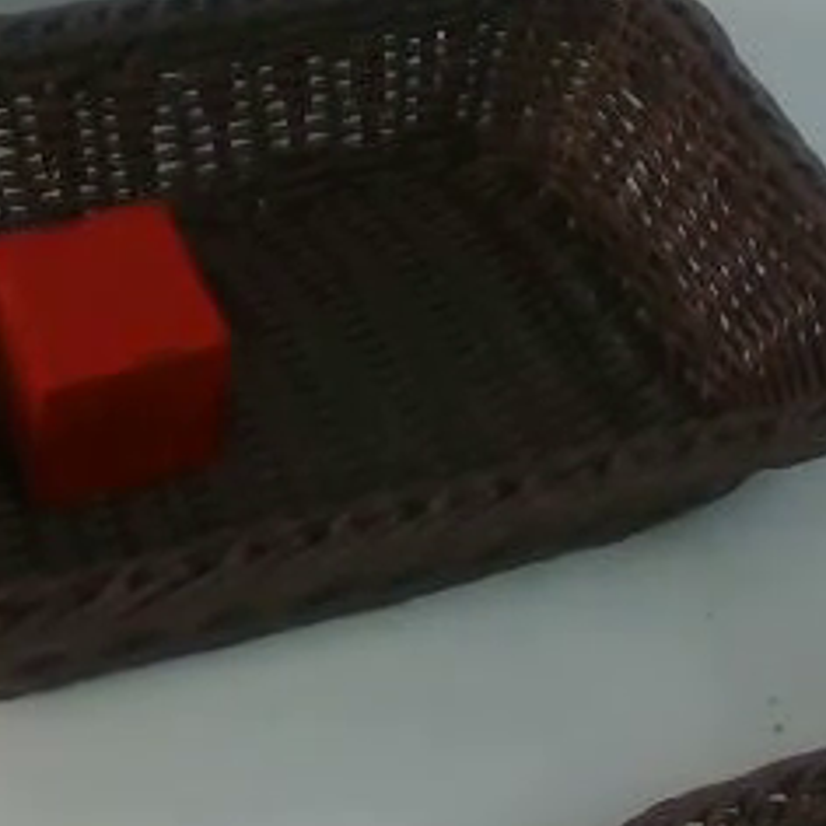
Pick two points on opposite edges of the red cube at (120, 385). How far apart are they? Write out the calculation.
Real size ≈ 7.0 cm
Opposite edges: (77, 217), (146, 485)
Apparent size = √((146 − 77)² + (485 − 217)²) = 277 px
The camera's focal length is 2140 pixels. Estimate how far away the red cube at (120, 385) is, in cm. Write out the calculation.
Distance = focal length × real size ÷ apparent size = 2140 × 7.0 ÷ 277 = 54.1 cm
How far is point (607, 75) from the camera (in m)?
0.624
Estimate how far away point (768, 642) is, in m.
0.561
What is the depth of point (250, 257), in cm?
61.0
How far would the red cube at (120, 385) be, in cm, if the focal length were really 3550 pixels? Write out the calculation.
Distance = focal length × real size ÷ apparent size = 3550 × 7.0 ÷ 277 = 89.7 cm
